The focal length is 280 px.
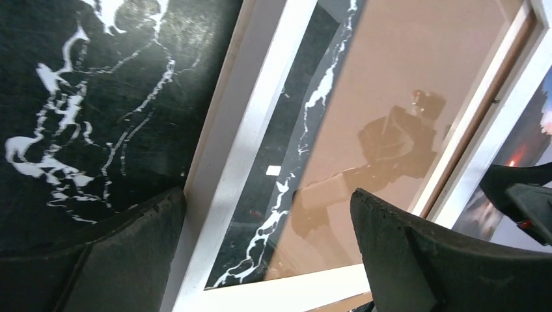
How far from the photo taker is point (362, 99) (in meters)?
0.199

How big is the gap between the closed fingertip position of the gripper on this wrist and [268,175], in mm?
30

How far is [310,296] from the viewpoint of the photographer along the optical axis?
0.902ft

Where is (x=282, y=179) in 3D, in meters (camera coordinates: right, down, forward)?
(0.008, 0.014, 0.188)

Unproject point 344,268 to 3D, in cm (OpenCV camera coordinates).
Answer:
(7.6, 11.4, 29.0)

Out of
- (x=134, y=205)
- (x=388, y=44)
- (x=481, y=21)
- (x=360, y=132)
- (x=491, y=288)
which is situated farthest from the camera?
(x=481, y=21)

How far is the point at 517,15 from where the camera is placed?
27.2 cm

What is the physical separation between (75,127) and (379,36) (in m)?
0.180

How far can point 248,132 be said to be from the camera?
14.5cm

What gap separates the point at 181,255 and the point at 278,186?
7.3 cm

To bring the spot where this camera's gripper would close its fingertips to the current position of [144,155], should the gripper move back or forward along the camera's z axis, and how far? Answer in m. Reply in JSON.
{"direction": "back", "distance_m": 0.018}

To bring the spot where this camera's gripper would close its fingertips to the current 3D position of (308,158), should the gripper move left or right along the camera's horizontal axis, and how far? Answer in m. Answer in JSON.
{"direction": "right", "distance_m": 0.028}

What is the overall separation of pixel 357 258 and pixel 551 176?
11.52 inches

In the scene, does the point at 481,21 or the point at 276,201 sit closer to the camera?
the point at 276,201

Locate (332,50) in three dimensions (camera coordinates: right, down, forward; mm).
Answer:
(37, -64, 166)

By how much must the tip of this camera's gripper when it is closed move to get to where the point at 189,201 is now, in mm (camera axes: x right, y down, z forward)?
(-42, 5, 4)

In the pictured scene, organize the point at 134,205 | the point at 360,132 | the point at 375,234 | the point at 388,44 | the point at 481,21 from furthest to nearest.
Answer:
the point at 481,21, the point at 360,132, the point at 388,44, the point at 134,205, the point at 375,234

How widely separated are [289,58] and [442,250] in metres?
0.116

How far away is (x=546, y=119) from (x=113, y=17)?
2.273ft

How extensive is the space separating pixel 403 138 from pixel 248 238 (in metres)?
0.163

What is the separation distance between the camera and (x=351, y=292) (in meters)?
0.323

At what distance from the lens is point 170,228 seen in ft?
0.416

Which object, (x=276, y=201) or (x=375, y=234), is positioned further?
(x=276, y=201)

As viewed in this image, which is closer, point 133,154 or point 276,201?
point 133,154

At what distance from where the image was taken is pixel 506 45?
0.928ft

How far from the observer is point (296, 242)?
22.6 centimetres

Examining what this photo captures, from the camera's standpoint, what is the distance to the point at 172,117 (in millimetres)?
131
